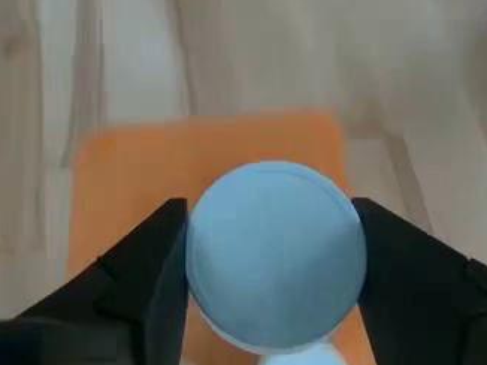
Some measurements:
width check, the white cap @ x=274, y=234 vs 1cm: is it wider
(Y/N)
Y
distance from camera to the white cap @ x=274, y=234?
Depth: 93mm.
